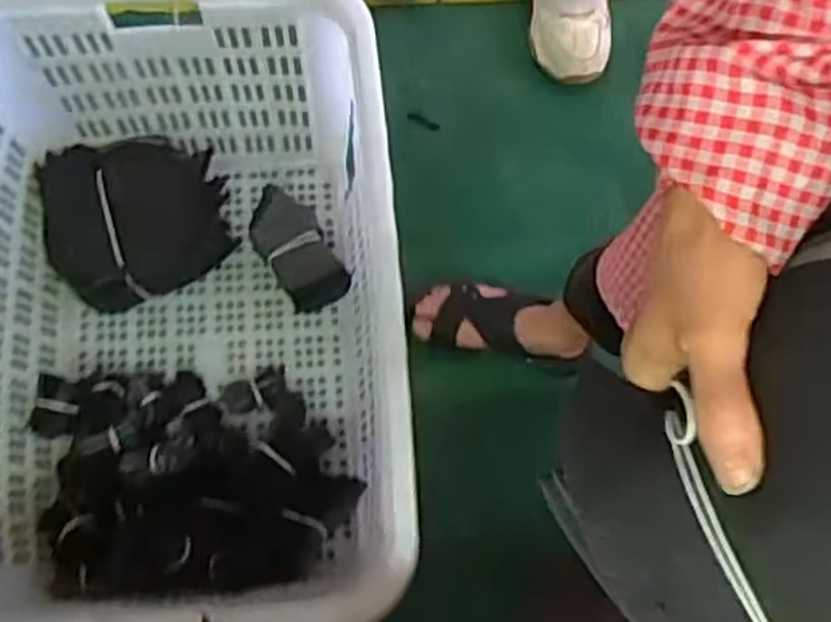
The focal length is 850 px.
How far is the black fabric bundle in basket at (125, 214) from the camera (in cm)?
111.0
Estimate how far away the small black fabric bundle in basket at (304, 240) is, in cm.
113.2
